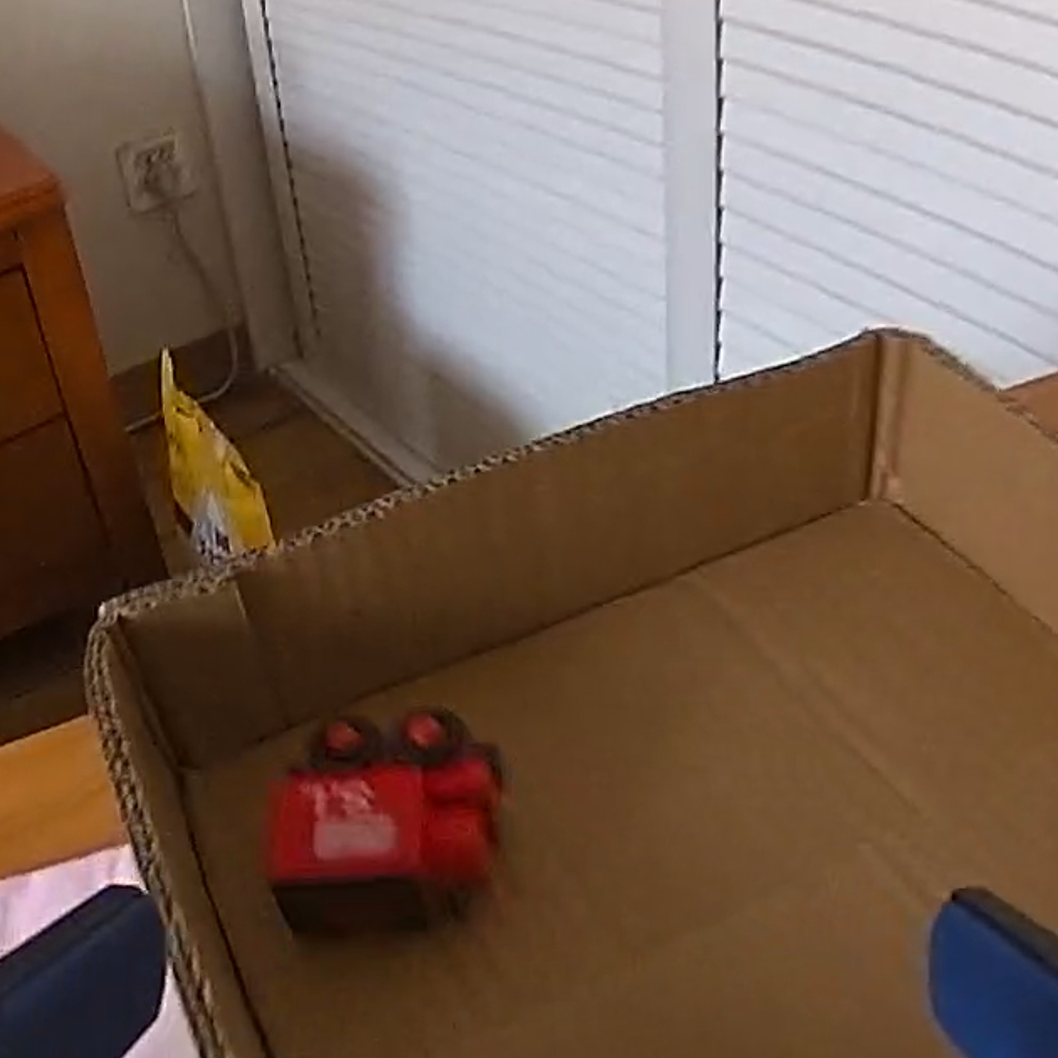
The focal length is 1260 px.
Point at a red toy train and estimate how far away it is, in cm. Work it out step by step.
Location: (380, 830)
Endpoints: (269, 823), (497, 814)
Size in the image = √((497 - 269)² + (823 - 814)²) = 228 px
Real size ≈ 5.3 cm
Depth = focal length · real size / size in the image = 1260 · 5.3 / 228 = 29.3 cm
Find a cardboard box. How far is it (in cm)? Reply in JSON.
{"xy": [810, 649], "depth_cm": 35.3}
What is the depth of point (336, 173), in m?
1.27
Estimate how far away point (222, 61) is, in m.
1.30
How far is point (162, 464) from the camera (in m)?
1.41
